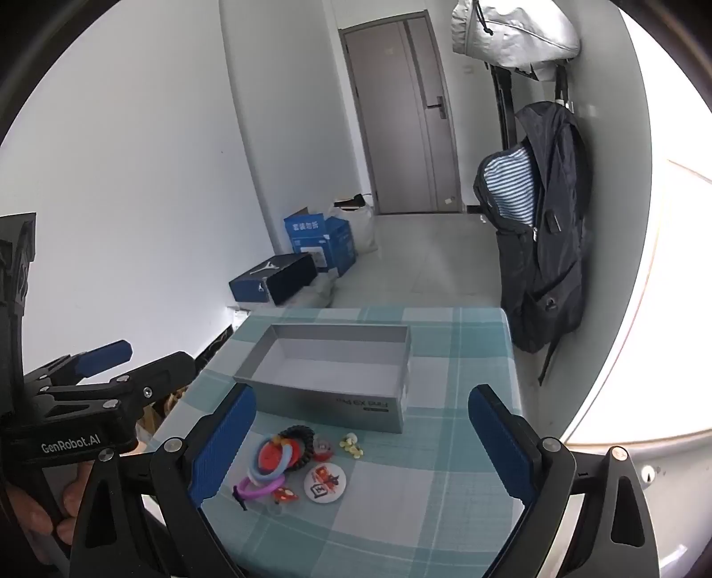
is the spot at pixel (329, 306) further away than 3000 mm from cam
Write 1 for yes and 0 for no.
0
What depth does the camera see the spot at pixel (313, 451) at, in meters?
0.231 m.
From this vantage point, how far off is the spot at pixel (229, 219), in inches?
43.7 in.
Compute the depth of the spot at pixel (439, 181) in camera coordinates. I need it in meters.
2.182 m.
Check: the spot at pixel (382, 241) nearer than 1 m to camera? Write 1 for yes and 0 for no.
0
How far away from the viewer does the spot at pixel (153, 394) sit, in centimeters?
9.6 cm.
